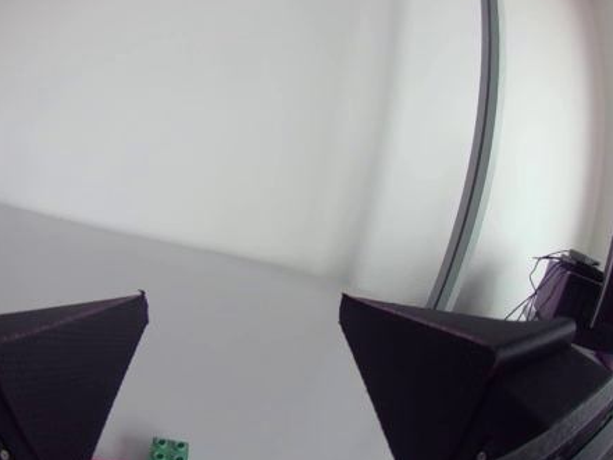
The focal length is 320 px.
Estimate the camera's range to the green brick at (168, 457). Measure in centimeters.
18.5 cm
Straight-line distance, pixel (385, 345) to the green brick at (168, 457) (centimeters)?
21.7 cm
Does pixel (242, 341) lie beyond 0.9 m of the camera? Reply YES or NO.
NO
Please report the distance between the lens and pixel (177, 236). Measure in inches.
29.8 in
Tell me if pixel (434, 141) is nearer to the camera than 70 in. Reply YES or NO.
YES
